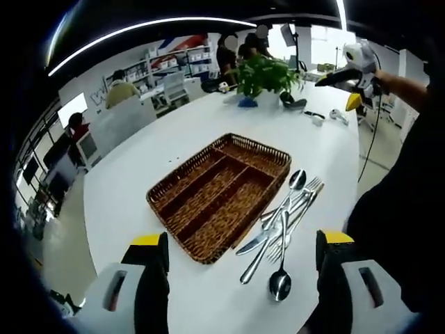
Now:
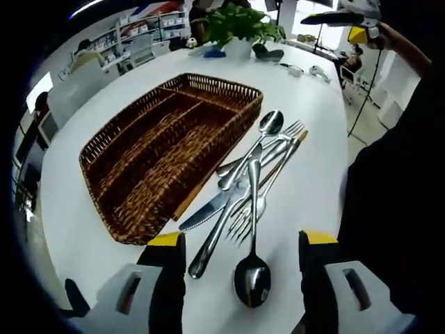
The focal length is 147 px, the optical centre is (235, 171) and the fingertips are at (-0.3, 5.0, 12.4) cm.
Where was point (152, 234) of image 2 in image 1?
[217, 257]
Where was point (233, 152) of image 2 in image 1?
[271, 204]
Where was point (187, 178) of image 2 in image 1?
[244, 223]
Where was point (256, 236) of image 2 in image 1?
[284, 258]
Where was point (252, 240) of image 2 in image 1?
[281, 260]
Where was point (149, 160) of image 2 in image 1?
[212, 208]
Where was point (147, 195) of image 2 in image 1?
[212, 232]
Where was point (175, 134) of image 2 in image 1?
[231, 191]
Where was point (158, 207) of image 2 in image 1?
[226, 241]
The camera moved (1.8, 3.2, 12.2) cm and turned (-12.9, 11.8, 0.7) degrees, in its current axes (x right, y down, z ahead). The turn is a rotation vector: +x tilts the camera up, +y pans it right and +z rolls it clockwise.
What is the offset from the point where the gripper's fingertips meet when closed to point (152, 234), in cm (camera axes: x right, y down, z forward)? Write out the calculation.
In image 1: (217, 257)
Lens distortion: too large to triangulate
Depth ≈ 15.6 cm
Right of the camera ≈ -10.8 cm
Down from the camera ≈ 8.1 cm
Offset = (right, down, depth) - fingertips = (-10.8, 8.1, 15.6) - (-0.3, 5.0, 12.4) = (-10.5, 3.1, 3.2) cm
Between the fingers? no
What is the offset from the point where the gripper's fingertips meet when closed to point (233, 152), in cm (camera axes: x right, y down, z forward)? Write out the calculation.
In image 1: (271, 204)
Lens distortion: too large to triangulate
Depth ≈ 24.3 cm
Right of the camera = (x - centre x) × depth / focal length = (233 - 235) × 24.3 / 147 = -0.3 cm
Down from the camera = (y - centre y) × depth / focal length = (152 - 171) × 24.3 / 147 = -3.1 cm
Offset = (right, down, depth) - fingertips = (-0.3, -3.1, 24.3) - (-0.3, 5.0, 12.4) = (0.0, -8.1, 11.9) cm
Between the fingers? no
